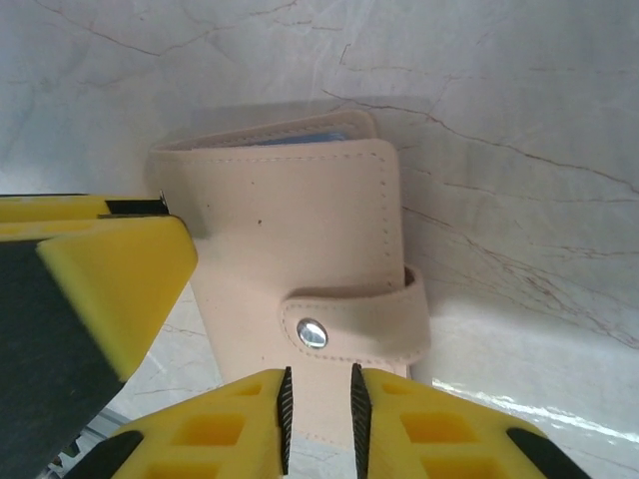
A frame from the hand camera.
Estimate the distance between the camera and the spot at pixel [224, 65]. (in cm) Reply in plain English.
From the lens, the spot at pixel [224, 65] is about 11.1 centimetres away.
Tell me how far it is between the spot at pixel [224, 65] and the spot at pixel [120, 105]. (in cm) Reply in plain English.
Between the spot at pixel [224, 65] and the spot at pixel [120, 105], the distance is 5.0 centimetres.
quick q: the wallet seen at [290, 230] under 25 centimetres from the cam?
Yes.
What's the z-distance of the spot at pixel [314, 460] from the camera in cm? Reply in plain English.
The camera sees the spot at pixel [314, 460] at a depth of 17.5 centimetres.
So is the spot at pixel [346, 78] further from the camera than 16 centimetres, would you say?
No.
